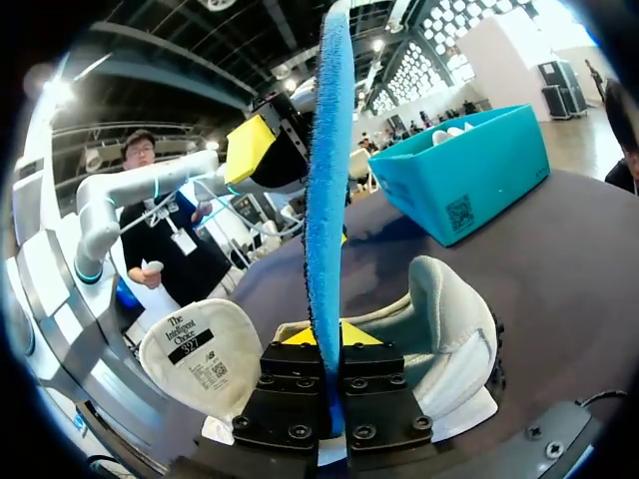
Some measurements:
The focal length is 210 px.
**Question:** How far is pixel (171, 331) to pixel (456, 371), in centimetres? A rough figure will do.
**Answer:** around 15 cm

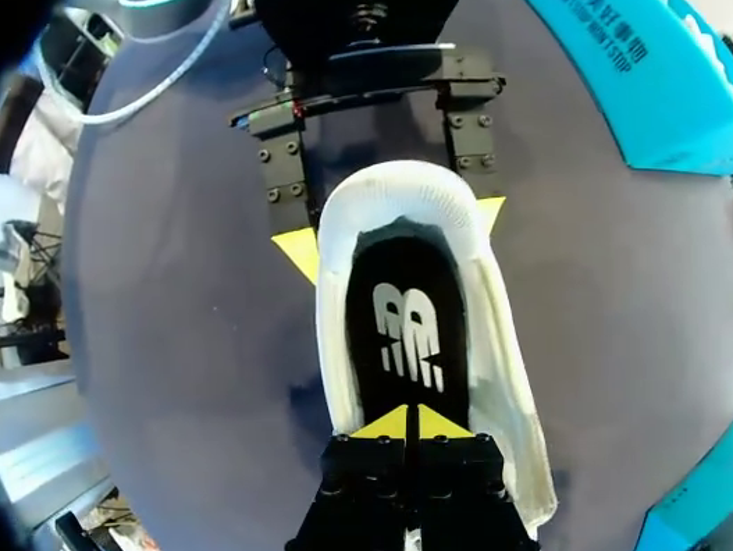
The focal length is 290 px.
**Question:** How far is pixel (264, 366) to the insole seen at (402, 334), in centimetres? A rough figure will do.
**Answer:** around 10 cm

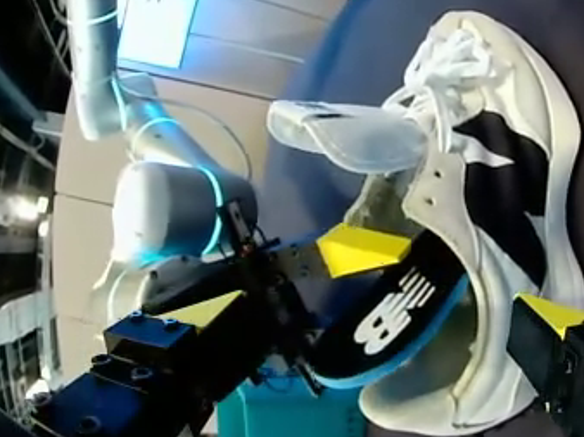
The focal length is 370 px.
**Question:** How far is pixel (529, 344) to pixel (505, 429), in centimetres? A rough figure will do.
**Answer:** around 18 cm

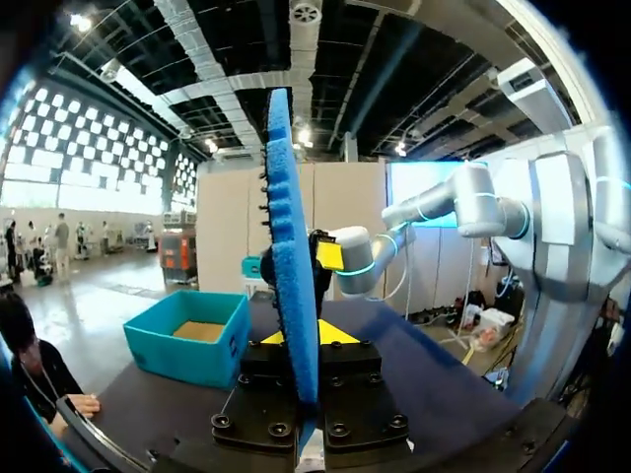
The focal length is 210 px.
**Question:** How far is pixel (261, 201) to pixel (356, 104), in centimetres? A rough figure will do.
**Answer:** around 513 cm

